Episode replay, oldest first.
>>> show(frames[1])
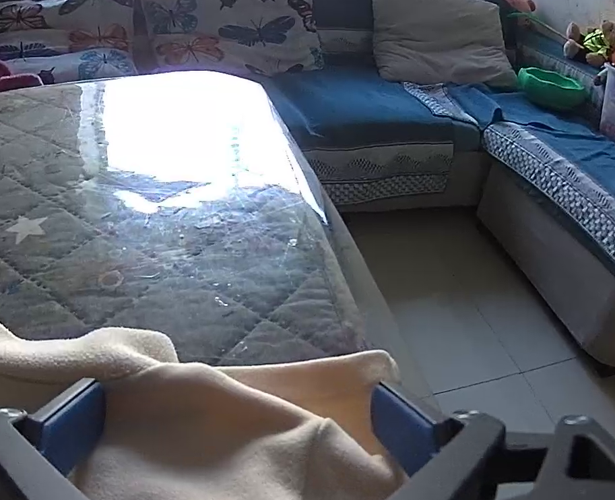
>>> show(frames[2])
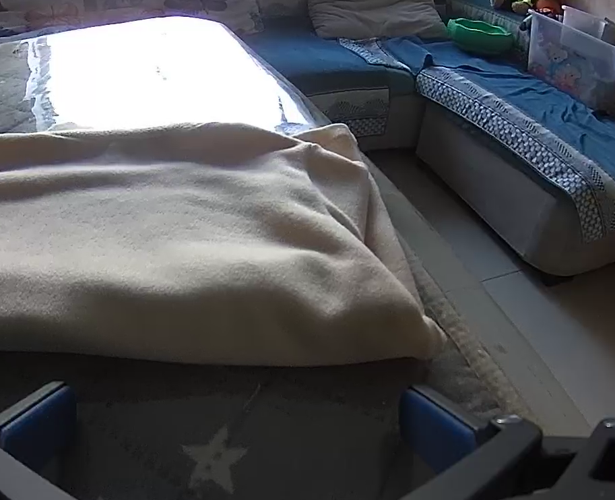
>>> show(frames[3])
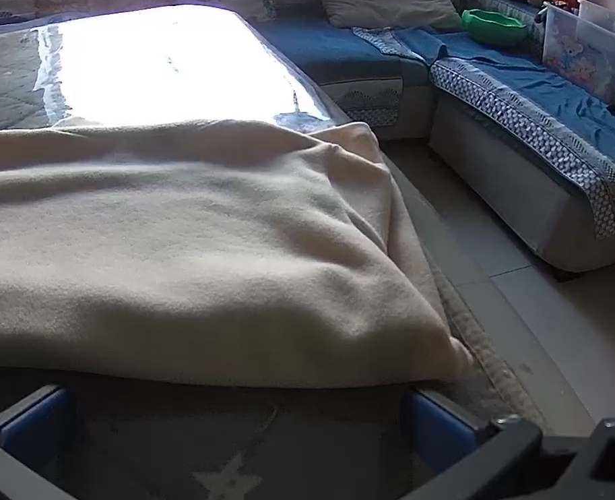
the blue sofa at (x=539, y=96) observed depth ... 4.5 ft.
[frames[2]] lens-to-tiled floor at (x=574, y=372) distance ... 3.5 ft.
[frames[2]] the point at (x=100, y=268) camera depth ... 0.5 ft.
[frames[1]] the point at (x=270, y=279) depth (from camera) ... 0.8 ft.
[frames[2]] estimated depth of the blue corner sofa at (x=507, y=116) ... 4.3 ft.
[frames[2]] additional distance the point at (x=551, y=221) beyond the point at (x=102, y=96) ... 2.8 ft.
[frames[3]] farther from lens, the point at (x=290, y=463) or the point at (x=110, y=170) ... The point at (x=110, y=170).
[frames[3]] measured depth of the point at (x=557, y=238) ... 4.1 ft.
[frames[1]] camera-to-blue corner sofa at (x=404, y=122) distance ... 4.5 ft.
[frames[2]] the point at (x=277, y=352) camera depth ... 0.5 ft.
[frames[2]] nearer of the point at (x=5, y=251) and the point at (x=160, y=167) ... The point at (x=5, y=251).
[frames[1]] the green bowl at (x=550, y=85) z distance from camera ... 5.2 ft.
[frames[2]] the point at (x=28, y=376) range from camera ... 0.5 ft.
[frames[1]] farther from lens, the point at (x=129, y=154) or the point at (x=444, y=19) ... The point at (x=444, y=19).
